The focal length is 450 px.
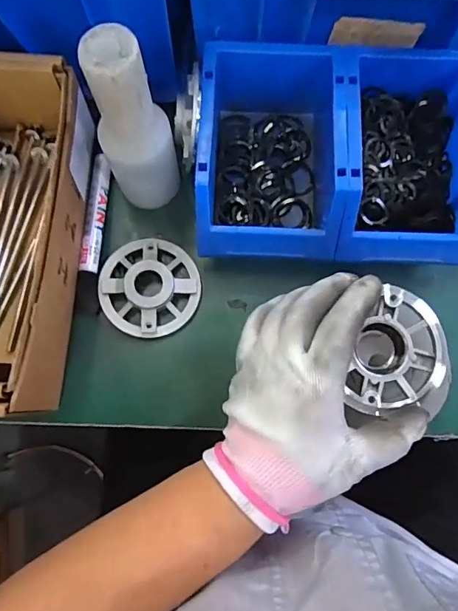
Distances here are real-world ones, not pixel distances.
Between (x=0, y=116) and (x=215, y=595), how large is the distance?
379 millimetres

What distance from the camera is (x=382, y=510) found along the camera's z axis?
0.415 meters

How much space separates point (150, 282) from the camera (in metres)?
0.366

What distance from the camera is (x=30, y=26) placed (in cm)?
32.7

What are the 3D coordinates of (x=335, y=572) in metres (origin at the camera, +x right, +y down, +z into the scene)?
(0.059, 0.146, 0.248)

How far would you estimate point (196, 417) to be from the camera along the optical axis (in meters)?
0.343

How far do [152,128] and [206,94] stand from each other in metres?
0.056

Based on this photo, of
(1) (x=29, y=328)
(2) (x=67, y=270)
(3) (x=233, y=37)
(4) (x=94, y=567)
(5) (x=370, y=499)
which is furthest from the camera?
(5) (x=370, y=499)

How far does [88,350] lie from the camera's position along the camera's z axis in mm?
356

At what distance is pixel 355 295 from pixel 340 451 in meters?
0.085

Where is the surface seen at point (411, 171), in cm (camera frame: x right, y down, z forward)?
(14.9, -10.9, 36.5)

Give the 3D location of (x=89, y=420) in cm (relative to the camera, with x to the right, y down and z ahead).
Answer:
(-10.7, 8.9, 34.7)

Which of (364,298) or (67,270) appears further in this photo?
(67,270)

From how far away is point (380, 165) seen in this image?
365mm

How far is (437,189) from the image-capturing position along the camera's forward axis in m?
0.361

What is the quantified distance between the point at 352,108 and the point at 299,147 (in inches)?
2.89

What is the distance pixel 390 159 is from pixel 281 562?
12.08 inches

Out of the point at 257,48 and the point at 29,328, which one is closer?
the point at 29,328

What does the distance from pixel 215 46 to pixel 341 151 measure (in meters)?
0.123

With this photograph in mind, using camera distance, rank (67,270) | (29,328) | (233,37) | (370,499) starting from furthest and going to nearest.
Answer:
(370,499) > (233,37) > (67,270) > (29,328)

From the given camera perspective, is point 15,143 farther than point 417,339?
Yes

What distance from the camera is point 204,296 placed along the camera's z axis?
365mm

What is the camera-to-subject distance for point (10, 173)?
1.166 feet
